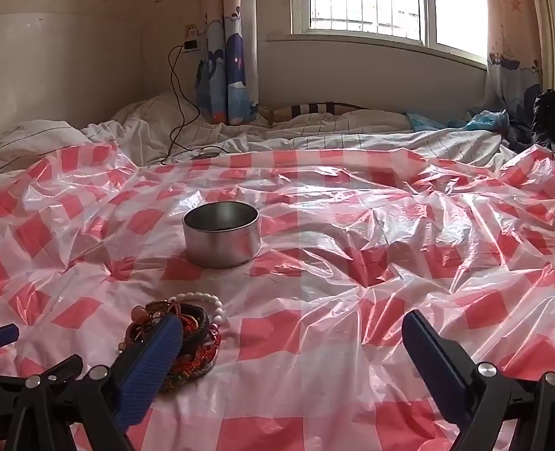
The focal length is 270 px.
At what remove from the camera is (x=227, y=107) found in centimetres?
96.9

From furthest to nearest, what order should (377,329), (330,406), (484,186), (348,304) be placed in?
(484,186)
(348,304)
(377,329)
(330,406)

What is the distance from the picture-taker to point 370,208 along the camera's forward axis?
40.7 centimetres

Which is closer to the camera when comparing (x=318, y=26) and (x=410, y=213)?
(x=410, y=213)

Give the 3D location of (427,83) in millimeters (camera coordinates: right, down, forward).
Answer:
(693, -683, 1005)

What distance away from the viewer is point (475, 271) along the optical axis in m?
0.271

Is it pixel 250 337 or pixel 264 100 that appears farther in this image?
pixel 264 100

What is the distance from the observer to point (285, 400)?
0.153 metres

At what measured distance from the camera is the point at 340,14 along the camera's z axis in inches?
42.33

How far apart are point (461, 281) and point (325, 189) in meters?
0.320

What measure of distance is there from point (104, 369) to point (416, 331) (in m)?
0.111

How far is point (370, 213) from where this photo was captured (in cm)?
38.8

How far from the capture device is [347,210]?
43.5 centimetres

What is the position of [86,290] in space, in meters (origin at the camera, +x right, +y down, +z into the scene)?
(-0.248, 0.079, 0.279)

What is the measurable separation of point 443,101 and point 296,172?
3.302 feet

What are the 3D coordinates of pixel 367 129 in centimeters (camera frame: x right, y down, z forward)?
(32.9, -36.2, 92.6)

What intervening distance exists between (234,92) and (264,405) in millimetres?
1017

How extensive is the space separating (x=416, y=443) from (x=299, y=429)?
3.13 inches

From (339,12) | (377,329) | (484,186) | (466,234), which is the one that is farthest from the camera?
(339,12)

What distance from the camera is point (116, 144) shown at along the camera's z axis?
0.683 metres

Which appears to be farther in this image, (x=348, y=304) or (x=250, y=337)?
(x=348, y=304)

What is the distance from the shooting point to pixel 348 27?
3.547 feet
